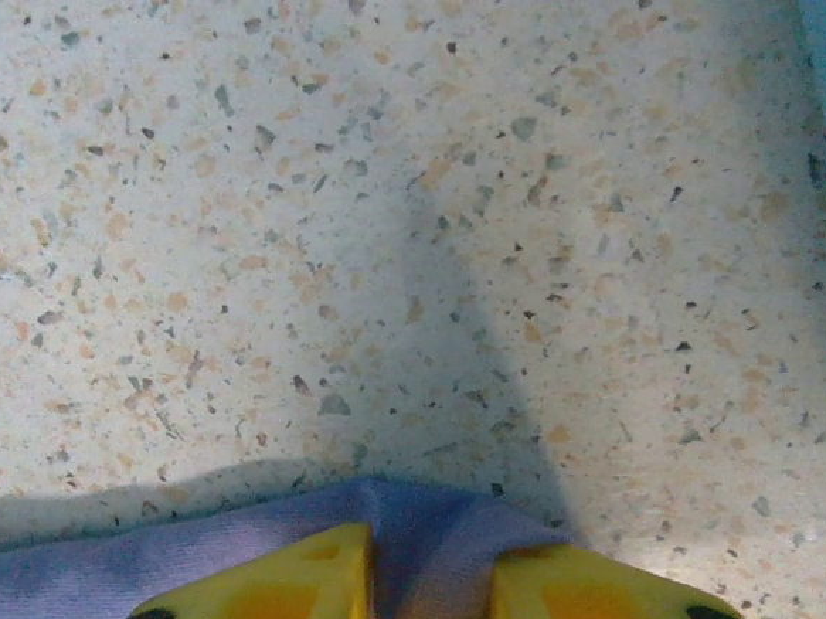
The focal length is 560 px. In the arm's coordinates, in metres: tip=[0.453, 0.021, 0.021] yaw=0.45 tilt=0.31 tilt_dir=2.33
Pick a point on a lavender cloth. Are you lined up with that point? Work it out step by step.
Lavender cloth: pixel (36, 602)
Spot straight below the gripper: (425, 551)
Error right in the image ≈ -0.075 m
Error up in the image ≈ -0.016 m
Image right, in the arm's axes = (cos(yaw), sin(yaw)) = (cos(0.45), sin(0.45)) = (0.900, 0.435)
Image up, in the arm's axes = (-sin(yaw), cos(yaw)) = (-0.435, 0.900)
Move = error right × image right + error up × image up = -0.075 × (0.900, 0.435) + (-0.016) × (-0.435, 0.900) = (-0.061, -0.047) m
Goal = tip + move = (0.453, 0.021) + (-0.061, -0.047) = (0.392, -0.026) m
Length of the move = √((-0.061)² + (-0.047)²) = 0.077 m
Lined up (within 0.02 m)? 0.077 ≥ 0.02, so no
